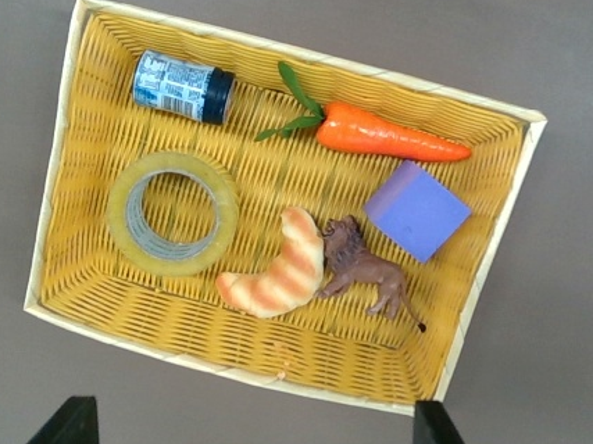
### Less than 1000 millimeters from the camera: is that where the spot at (x=145, y=415) is? (Y/N)
Y

### Checking: how far is the spot at (x=0, y=81) from my camera right now?
Approx. 494 millimeters

### What's the range from the camera to the spot at (x=507, y=117)?
Approx. 437 millimeters

### What depth does the camera see the spot at (x=446, y=128) at?
Approx. 478 millimeters

### what is distance of the spot at (x=339, y=132) to the camera
Approx. 463 millimeters

### Range to the spot at (x=288, y=67)?
Approx. 438 millimeters

